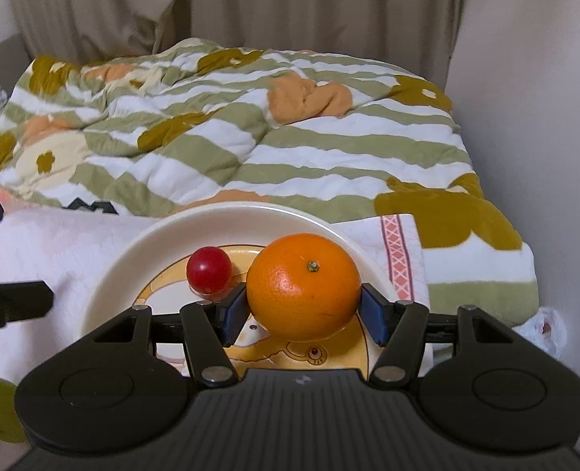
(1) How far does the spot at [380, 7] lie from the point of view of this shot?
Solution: Approximately 86.0 centimetres
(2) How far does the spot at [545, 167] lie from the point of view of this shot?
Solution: Approximately 44.9 centimetres
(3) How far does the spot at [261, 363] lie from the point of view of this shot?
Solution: Approximately 16.7 centimetres
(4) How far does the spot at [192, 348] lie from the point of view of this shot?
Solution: Approximately 7.0 centimetres
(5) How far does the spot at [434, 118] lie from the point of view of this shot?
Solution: Approximately 63.8 centimetres
